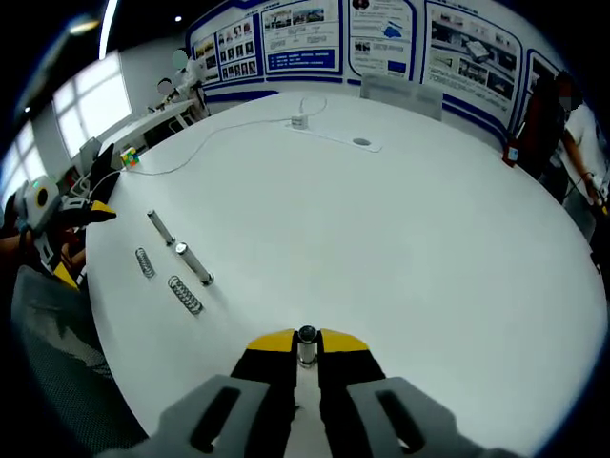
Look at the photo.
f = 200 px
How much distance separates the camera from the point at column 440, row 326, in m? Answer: Roughly 0.149 metres from the viewpoint.
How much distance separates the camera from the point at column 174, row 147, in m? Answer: Roughly 0.475 metres from the viewpoint.
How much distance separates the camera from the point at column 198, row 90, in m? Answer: Roughly 1.681 metres from the viewpoint.
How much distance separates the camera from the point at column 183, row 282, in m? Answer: Roughly 0.189 metres from the viewpoint.
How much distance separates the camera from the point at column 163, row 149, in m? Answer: Roughly 0.487 metres from the viewpoint.
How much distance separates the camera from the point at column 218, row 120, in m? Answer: Roughly 0.604 metres from the viewpoint.
